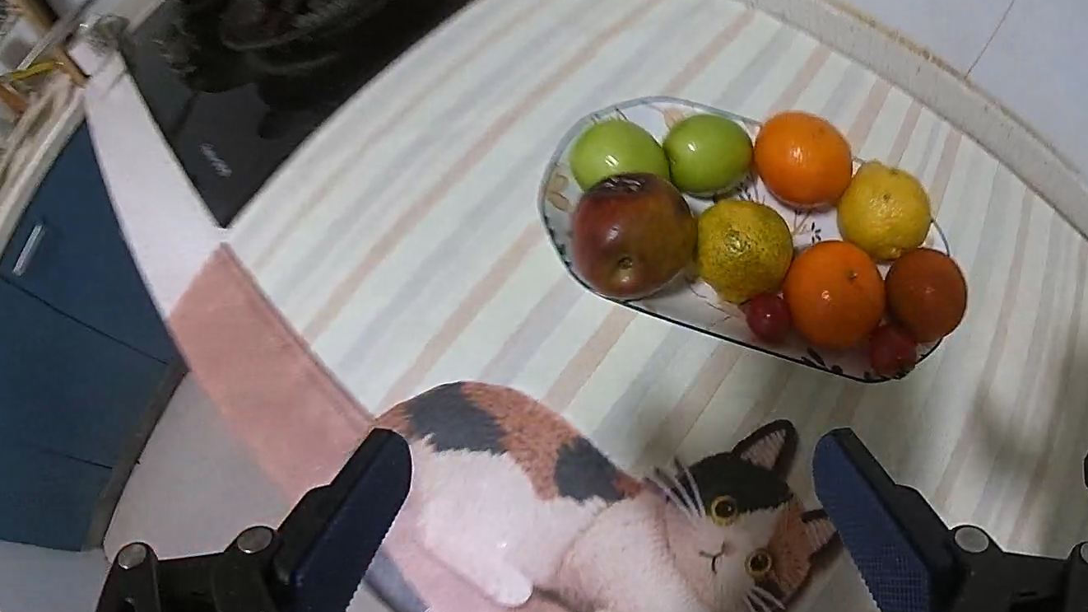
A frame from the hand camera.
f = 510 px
**Question:** In the frame, is the dark red apple to the right or to the left of the yellow lemon?
**Answer:** left

**Question:** In the robot's view, is the dark red apple narrower than 13 cm?
**Answer:** yes

**Question:** In the wrist camera's frame, what's the left/right, up/down and forward/back translation from the yellow lemon @ (886, 213) to the patterned oval plate @ (559, 198)? Roughly is fine.
**Answer:** 19 cm left; 1 cm up; 5 cm forward

